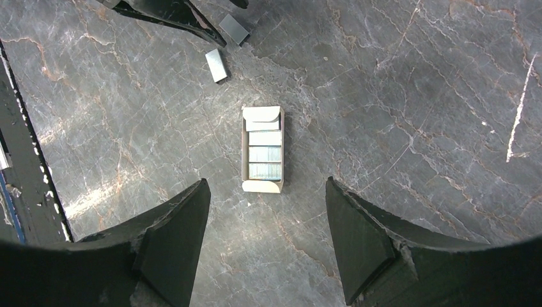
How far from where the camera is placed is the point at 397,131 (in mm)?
194

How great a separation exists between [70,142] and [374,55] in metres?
0.299

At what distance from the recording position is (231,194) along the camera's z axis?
23.1cm

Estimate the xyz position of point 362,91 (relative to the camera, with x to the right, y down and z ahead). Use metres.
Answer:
(0.067, -0.046, 0.201)

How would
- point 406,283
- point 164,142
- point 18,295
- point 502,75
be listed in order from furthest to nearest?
point 164,142 → point 502,75 → point 406,283 → point 18,295

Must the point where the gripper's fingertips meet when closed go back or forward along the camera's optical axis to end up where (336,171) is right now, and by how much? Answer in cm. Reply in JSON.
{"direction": "forward", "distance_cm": 5.7}

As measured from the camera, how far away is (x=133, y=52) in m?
0.259

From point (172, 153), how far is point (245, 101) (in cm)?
8.2

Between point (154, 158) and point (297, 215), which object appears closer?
point (297, 215)

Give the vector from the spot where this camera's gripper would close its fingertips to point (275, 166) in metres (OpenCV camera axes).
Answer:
(0.006, -0.007, 0.062)

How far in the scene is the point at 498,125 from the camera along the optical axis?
0.177 m

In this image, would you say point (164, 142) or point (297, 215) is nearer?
point (297, 215)

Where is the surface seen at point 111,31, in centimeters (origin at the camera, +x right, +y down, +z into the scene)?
(-15.4, -12.0, 26.7)

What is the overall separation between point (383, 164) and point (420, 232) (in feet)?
0.411

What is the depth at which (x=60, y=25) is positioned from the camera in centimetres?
28.6

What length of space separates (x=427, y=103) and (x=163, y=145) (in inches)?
8.47

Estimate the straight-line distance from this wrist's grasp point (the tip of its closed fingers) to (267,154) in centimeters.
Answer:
6.6

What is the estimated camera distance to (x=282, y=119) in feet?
0.695

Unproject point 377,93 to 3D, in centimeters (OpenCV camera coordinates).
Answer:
(7.7, -4.4, 19.8)

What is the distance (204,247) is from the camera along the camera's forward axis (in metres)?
0.238

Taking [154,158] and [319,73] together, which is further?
[154,158]

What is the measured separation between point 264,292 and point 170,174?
128 mm

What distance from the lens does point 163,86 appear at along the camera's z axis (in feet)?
0.819

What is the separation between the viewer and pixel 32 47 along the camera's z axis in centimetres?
29.8

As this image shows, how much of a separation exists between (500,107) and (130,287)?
8.74 inches

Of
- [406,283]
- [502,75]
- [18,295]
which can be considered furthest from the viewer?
[502,75]

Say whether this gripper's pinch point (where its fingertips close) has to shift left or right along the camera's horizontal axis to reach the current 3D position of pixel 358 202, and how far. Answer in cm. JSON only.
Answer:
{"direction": "right", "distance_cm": 3.6}
